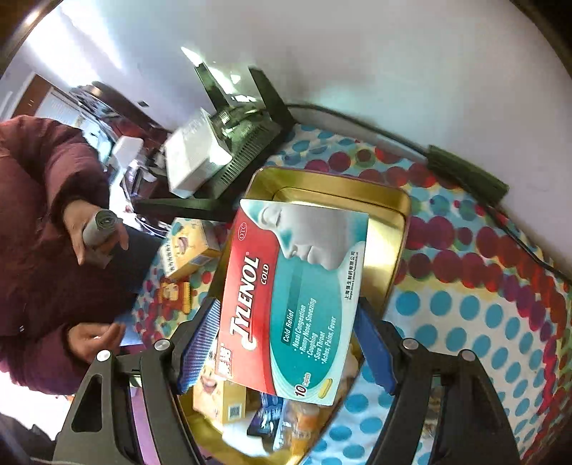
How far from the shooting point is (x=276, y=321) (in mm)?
108

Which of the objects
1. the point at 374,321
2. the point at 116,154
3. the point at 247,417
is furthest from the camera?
the point at 116,154

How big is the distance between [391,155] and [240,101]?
24.1 centimetres

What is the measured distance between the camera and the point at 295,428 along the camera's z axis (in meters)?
0.160

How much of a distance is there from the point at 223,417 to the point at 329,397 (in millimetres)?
129

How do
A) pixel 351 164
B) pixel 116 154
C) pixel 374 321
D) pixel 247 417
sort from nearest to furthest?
pixel 374 321 → pixel 247 417 → pixel 351 164 → pixel 116 154

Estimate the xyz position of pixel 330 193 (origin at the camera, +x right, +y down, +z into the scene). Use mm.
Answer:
(50, -51, 236)

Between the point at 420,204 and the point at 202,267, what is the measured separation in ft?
0.947

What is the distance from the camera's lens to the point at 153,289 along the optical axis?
12.91 inches

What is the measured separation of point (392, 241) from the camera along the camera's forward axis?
208 millimetres

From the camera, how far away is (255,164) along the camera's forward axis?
266 mm

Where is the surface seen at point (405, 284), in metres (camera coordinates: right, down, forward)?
(0.123, 0.045, 0.199)

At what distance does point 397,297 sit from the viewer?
0.199 metres

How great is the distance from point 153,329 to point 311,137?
0.403 metres

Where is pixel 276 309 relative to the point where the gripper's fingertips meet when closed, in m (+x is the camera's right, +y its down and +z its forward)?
(-0.006, -0.001, -0.021)

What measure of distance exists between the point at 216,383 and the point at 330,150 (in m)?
0.301

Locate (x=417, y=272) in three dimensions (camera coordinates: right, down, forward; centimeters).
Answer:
(13.6, 3.4, 19.6)

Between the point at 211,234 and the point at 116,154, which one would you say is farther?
the point at 116,154

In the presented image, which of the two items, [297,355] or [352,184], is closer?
[297,355]

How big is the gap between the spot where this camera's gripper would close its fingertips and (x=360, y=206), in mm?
143

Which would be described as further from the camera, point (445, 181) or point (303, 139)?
point (303, 139)

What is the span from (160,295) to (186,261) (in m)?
0.109

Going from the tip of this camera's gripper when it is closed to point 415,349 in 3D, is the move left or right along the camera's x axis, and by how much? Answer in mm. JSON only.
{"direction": "right", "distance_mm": 50}

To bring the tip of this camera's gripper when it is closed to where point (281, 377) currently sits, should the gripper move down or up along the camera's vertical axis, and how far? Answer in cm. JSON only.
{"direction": "down", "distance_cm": 4.0}

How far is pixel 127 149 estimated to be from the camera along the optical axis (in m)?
0.617

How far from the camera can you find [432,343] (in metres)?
0.169

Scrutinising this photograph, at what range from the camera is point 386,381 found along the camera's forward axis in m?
0.063
